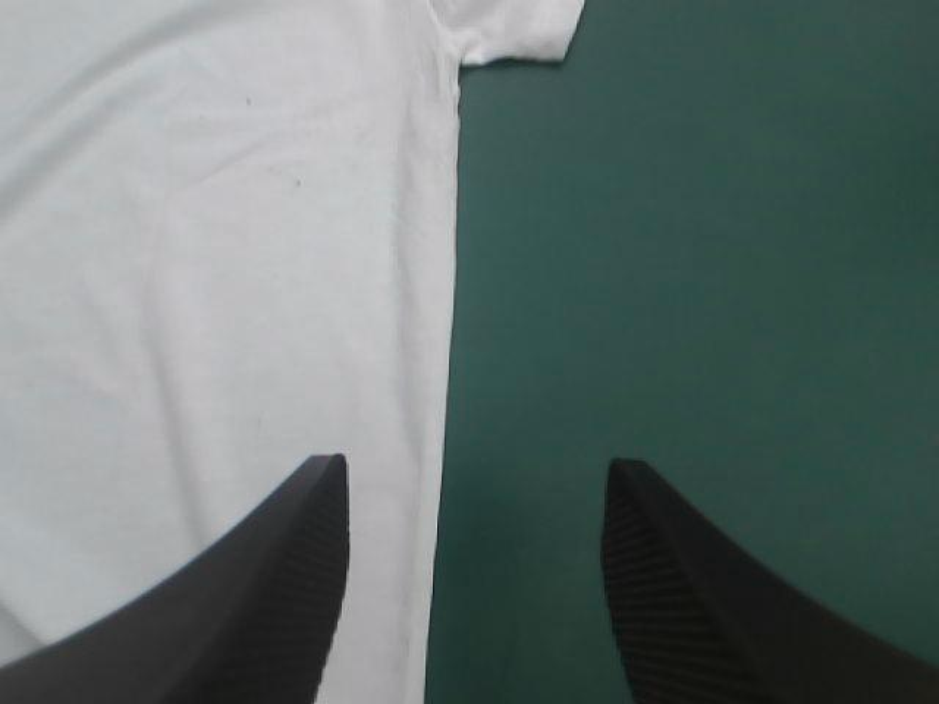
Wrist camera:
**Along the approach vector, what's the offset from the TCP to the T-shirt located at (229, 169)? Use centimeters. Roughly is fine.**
28 centimeters

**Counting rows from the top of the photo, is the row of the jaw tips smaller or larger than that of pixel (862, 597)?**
smaller

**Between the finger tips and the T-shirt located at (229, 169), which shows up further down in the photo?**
the finger tips

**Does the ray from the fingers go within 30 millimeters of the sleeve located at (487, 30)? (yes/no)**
no

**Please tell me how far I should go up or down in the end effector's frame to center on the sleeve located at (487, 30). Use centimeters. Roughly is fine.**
8 centimeters up

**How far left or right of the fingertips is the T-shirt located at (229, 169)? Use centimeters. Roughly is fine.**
13 centimeters to the left

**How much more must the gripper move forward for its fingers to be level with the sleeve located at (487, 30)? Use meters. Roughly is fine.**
0.33 meters

